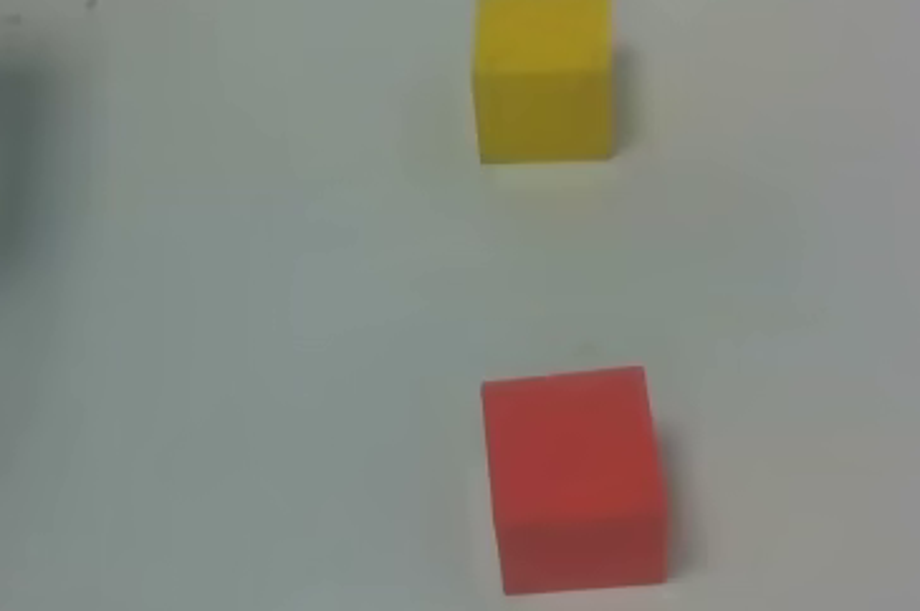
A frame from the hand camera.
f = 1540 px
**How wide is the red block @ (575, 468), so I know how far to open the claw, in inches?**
1.6in

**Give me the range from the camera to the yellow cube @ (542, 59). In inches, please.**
17.6in

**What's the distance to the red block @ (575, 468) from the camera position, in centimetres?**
36.6cm

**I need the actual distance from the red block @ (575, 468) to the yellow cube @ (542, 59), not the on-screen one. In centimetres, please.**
13.8cm

